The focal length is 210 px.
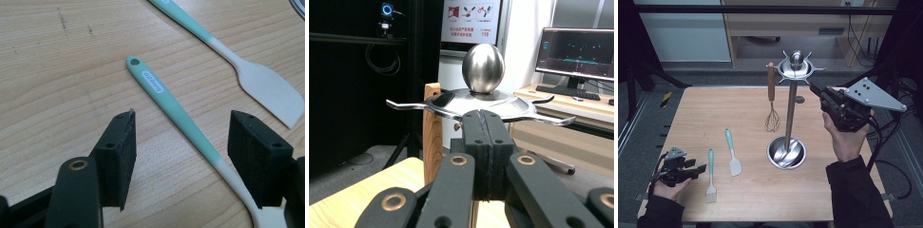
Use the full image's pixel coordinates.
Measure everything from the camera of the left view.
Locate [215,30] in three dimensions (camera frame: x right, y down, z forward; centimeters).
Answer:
(6.5, -8.6, 21.5)

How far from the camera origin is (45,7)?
0.672 ft

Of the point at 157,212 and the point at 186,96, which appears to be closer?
the point at 157,212

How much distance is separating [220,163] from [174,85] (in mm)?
73

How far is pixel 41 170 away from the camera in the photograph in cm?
13.7

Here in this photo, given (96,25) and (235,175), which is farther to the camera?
(96,25)

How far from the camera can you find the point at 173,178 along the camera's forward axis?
0.466 feet

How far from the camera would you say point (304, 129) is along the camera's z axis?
0.170 m

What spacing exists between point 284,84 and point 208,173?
115mm

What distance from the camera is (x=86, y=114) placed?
158 millimetres

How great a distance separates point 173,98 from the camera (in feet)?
0.540

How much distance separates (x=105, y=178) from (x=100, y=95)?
0.338ft

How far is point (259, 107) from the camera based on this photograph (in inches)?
6.92

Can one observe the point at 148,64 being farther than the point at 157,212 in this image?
Yes

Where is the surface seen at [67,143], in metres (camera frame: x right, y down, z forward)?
(-0.058, 0.020, 0.146)

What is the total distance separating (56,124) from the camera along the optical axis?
15.2 cm

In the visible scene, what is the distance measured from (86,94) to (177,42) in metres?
0.098
